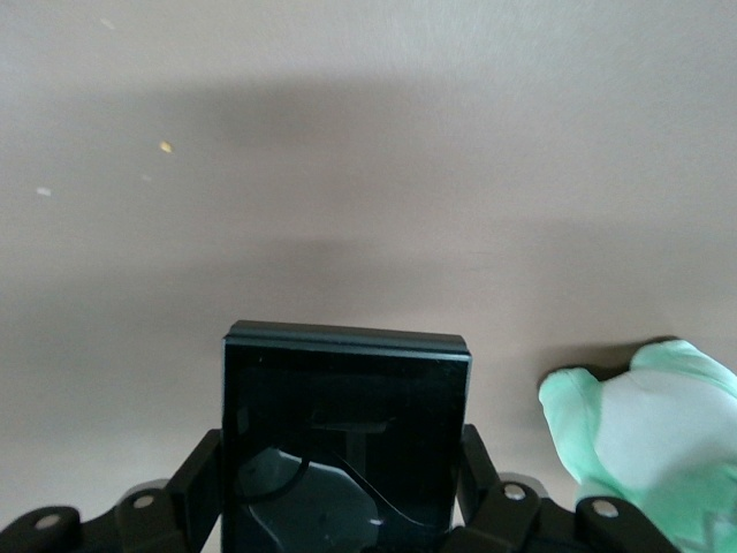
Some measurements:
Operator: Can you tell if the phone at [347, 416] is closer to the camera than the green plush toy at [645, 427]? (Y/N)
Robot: Y.
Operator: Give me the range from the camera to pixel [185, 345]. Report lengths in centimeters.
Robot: 30.9 cm.
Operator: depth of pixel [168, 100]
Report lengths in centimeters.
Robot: 24.0 cm.
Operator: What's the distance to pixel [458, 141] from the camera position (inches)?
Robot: 9.6 in.
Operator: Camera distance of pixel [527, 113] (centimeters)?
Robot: 23.6 cm.
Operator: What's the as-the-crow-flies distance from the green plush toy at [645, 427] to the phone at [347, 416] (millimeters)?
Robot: 184 mm.
